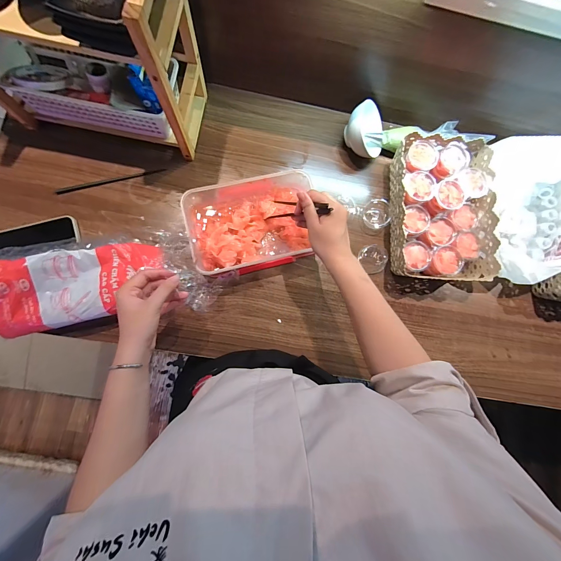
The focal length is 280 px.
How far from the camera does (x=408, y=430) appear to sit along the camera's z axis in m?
0.23

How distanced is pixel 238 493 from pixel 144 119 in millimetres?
609

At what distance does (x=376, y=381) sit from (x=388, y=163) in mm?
493

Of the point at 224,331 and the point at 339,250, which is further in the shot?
the point at 224,331

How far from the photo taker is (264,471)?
19.9cm

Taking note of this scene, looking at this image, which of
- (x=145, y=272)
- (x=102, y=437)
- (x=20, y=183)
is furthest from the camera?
(x=20, y=183)

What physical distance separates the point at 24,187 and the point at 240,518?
0.71 m

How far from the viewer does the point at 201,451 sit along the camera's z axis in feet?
0.68

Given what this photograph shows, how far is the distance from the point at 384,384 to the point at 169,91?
52.5cm

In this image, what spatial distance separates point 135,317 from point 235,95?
0.55 m

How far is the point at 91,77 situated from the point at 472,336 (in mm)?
907

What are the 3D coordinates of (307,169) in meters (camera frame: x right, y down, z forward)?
(0.062, -0.252, 0.645)

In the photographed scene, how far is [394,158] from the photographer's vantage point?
2.036 ft

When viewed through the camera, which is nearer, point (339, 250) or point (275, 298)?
point (339, 250)

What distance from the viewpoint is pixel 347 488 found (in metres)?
0.19

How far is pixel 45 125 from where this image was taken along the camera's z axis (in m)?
0.59

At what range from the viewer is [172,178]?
2.031 feet

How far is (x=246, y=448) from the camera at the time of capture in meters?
0.21

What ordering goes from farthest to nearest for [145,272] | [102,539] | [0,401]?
[0,401] > [145,272] > [102,539]

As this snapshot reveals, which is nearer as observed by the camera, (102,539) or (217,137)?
(102,539)

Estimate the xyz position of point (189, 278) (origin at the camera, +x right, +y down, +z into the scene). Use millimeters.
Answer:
(-179, -4, 557)

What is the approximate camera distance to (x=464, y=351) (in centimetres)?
62.0

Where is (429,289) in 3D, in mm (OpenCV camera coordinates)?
(332, 19, 635)
